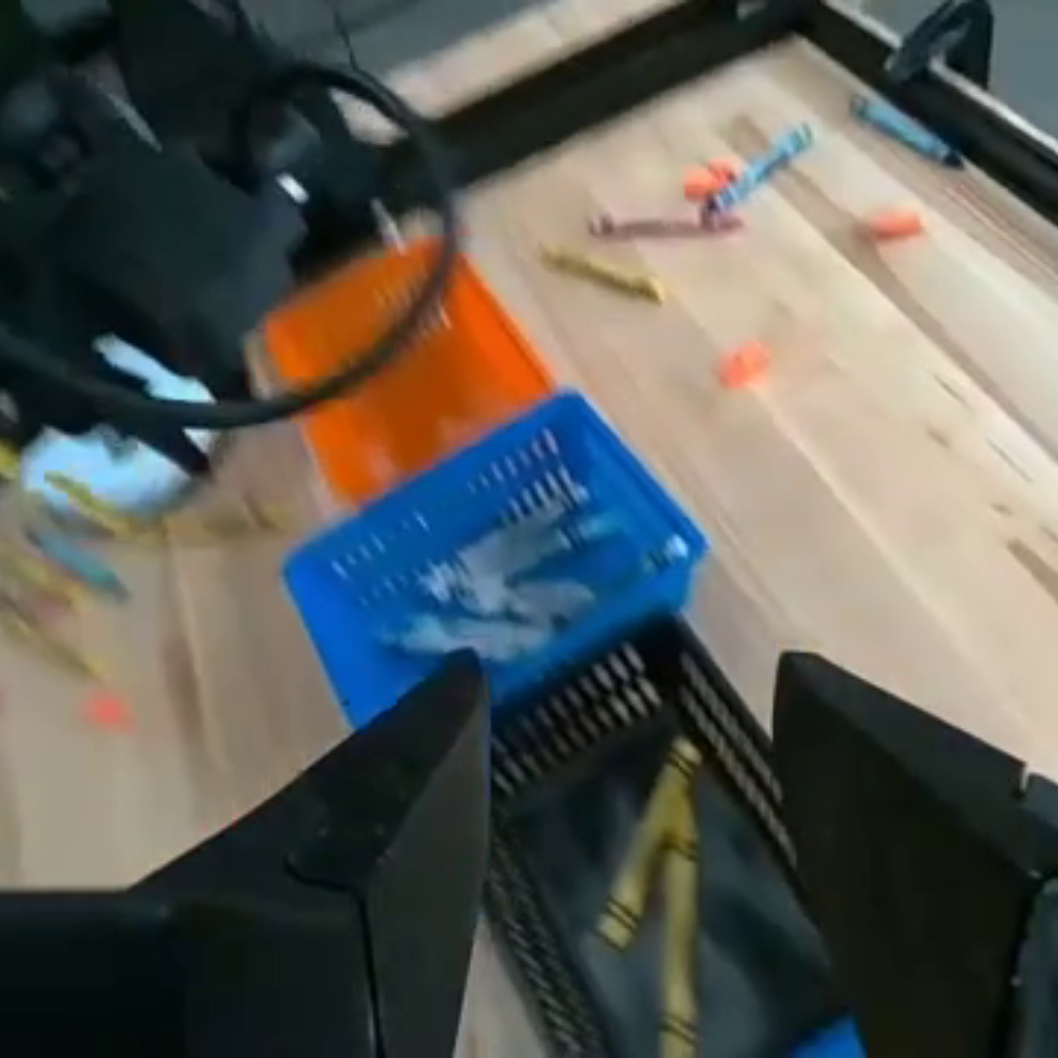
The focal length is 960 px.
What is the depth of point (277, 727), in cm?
43.7
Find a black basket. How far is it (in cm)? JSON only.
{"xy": [580, 736], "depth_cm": 38.4}
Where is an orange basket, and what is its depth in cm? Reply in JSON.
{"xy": [468, 377], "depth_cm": 53.0}
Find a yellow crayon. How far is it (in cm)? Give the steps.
Pixel: (627, 900)
Opposite edges: (611, 941), (688, 741)
Size in pixels = √((688 - 611)² + (941 - 741)²) = 214 px
Actual size ≈ 8.1 cm
Distance = focal length · actual size / size in pixels = 960 · 8.1 / 214 = 36.3 cm
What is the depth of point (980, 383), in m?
0.45
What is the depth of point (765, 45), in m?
0.65
